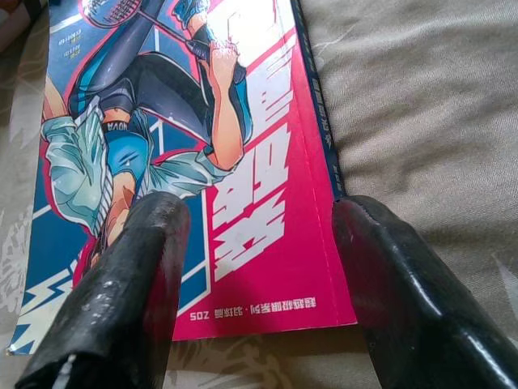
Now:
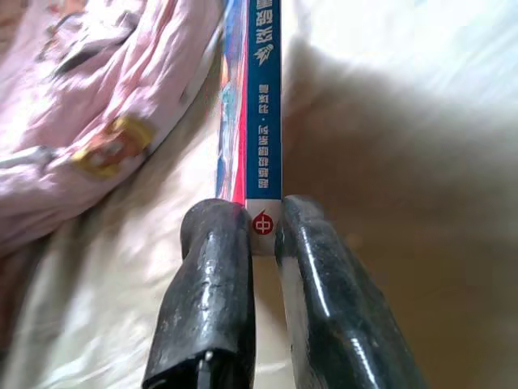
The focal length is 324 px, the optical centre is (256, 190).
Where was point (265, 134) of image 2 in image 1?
moved
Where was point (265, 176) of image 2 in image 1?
moved
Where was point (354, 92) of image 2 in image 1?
out of view
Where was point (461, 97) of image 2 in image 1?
out of view
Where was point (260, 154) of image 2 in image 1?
moved
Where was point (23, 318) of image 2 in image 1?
out of view
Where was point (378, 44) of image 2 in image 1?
out of view
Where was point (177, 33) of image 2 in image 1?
out of view
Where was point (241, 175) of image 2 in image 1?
moved
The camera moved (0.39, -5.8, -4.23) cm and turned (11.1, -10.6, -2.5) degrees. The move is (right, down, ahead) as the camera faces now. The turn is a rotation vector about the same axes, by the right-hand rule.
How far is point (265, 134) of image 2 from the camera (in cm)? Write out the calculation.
Match in image 1: it moved, so can't triangulate
Depth ≈ 9.6 cm
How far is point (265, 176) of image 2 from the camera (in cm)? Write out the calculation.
Match in image 1: it moved, so can't triangulate
Depth ≈ 9.5 cm
